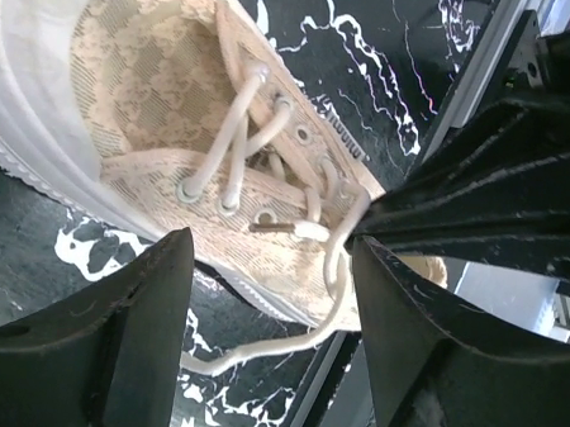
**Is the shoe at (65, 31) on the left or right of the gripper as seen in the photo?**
left

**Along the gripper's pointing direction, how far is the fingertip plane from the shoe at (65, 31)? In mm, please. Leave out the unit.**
30

